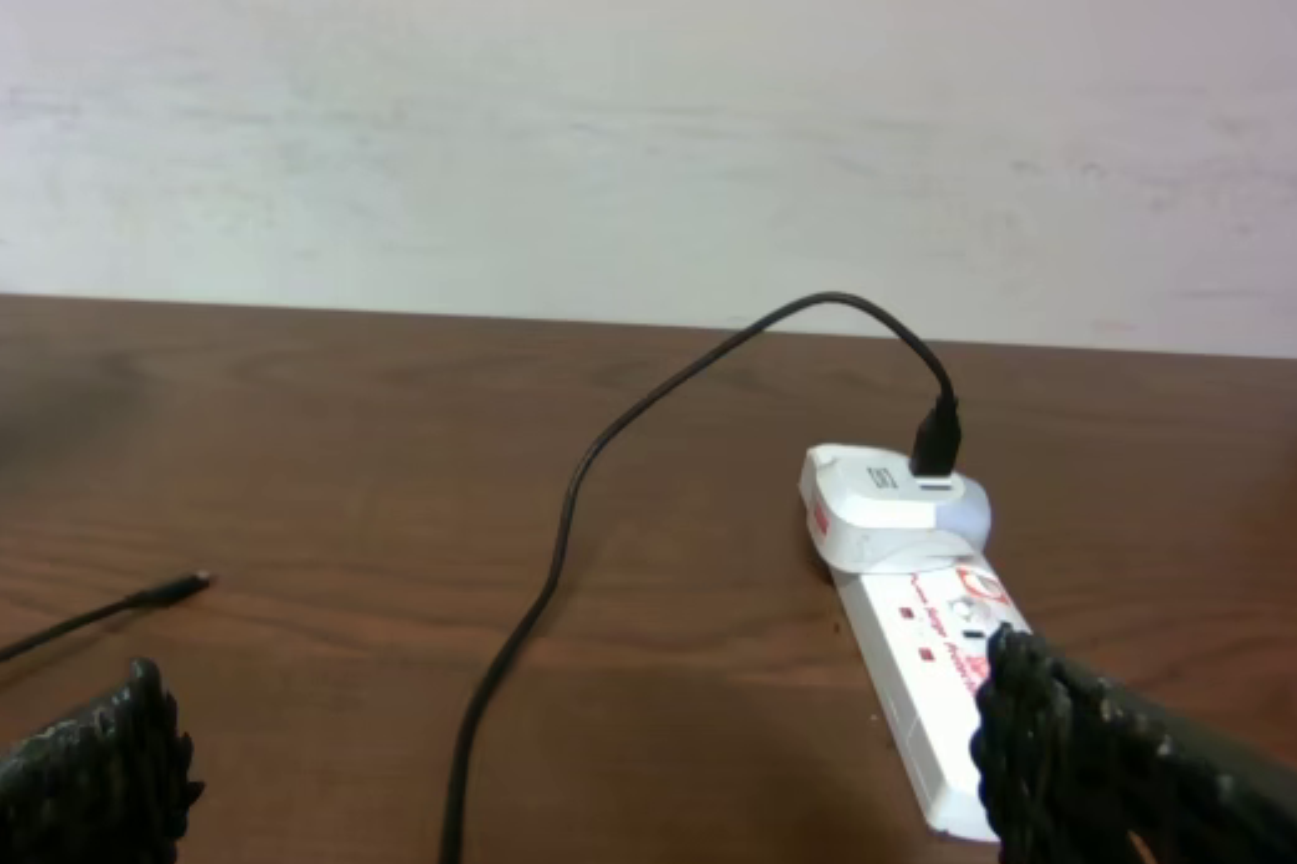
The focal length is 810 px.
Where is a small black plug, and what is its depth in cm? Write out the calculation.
Pixel: (934, 449)
Endpoints: (928, 477), (948, 397)
Apparent span = sqrt((948 - 928)**2 + (477 - 397)**2) = 82 px
Real span ~ 3.4 cm
Distance = focal length * real span / apparent span = 810 * 3.4 / 82 = 33.6 cm
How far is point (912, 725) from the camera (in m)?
0.280
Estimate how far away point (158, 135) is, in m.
0.566
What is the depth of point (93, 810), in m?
0.078
